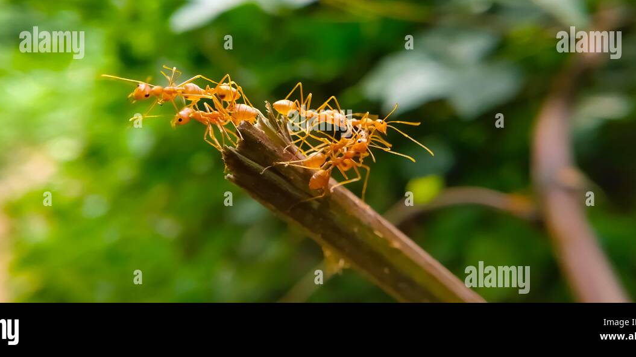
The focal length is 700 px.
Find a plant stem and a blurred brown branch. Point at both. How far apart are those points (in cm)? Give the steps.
Plant stem: at (337, 221), depth ≈ 7.7 cm
Blurred brown branch: at (567, 186), depth ≈ 15.0 cm
Difference in the image plane ≈ 5.1 cm
Depth difference = 15.0 - 7.7 = 7.3 cm
Straight-line distance = sqrt(difference in the image plane^2 + depth difference^2) = sqrt(5.1^2 + 7.3^2) = 8.9 cm
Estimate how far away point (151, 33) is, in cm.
16.7
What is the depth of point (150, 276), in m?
0.207
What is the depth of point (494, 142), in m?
0.188
